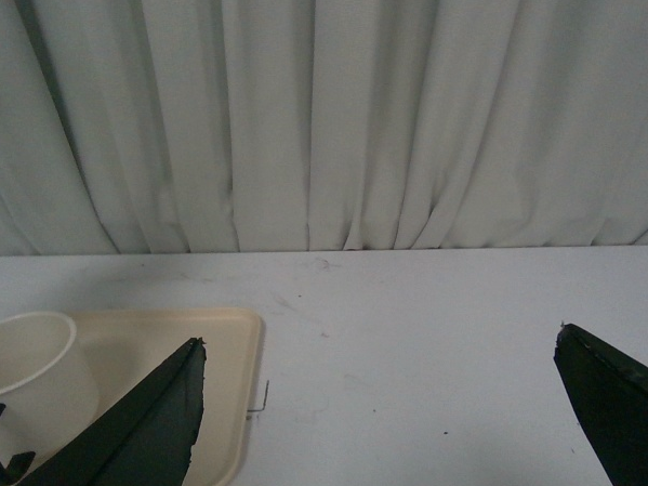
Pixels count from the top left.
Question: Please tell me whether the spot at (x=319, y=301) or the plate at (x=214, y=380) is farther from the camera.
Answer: The spot at (x=319, y=301).

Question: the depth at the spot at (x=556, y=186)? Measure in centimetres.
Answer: 56.2 centimetres.

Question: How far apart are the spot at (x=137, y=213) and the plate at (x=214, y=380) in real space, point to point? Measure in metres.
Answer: 0.271 metres.

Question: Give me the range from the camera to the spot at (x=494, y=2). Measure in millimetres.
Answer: 432 millimetres.

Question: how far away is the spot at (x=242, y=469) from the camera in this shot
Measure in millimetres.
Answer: 343 millimetres.

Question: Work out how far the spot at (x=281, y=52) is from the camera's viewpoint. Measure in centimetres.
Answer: 46.2 centimetres.

